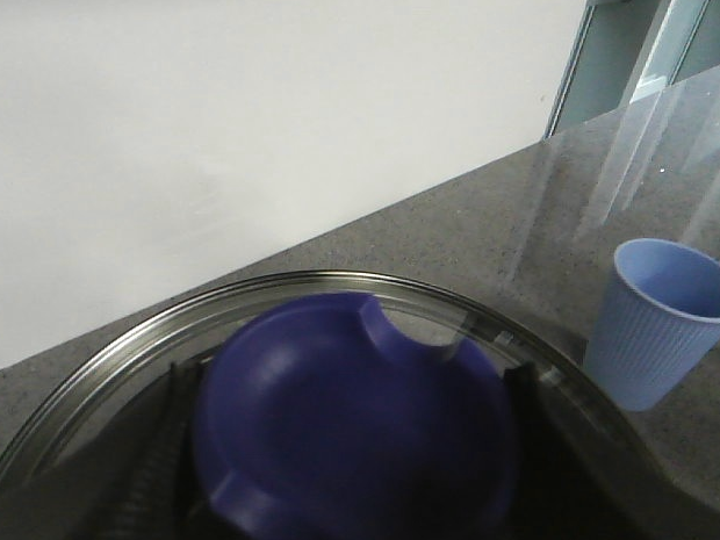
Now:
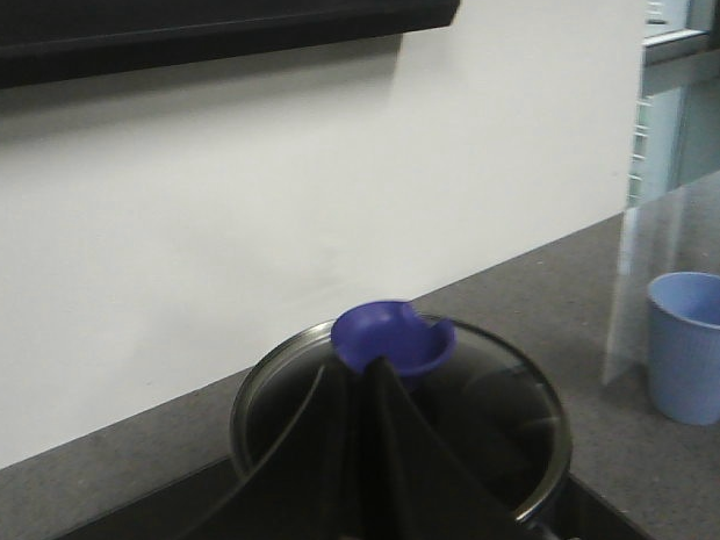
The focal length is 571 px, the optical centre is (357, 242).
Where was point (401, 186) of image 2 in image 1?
[307, 96]
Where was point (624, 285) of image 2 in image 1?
[547, 230]
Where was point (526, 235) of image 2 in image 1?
[443, 163]
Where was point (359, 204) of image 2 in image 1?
[250, 118]
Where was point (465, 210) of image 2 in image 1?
[381, 132]
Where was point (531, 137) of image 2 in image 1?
[465, 45]
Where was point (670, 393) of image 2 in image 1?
[612, 376]
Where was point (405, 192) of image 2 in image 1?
[312, 104]
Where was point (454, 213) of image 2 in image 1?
[369, 134]
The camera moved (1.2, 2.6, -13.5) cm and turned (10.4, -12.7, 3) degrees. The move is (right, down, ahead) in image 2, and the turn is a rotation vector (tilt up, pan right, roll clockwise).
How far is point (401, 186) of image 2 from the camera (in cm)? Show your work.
Match in image 1: (307, 96)
Lens distortion: small
Corrected for the turn = (307, 96) rotated by (-10.4, 12.7, -3) degrees = (429, 202)
Disparity in x = 429 − 401 = 28 px
Pixels from centre = 429 − 357 = 72 px
Depth = (focal length × move right − pixels from centre × move ahead) ÷ disparity = (571 × 1.2 − 72 × (-13.5)) ÷ 28 = (685.2 − (-972)) ÷ 28 = 1657.2 ÷ 28 = 59.2 cm
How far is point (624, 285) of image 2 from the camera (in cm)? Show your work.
Match in image 1: (547, 230)
Lens distortion: small
Corrected for the turn = (547, 230) rotated by (-10.4, 12.7, -3) degrees = (707, 324)
Disparity in x = 707 − 624 = 83 px
Pixels from centre = 707 − 357 = 350 px
Depth = (focal length × move right − pixels from centre × move ahead) ÷ disparity = (571 × 1.2 − 350 × (-13.5)) ÷ 83 = (685.2 − (-4725)) ÷ 83 = 5410.2 ÷ 83 = 65.2 cm
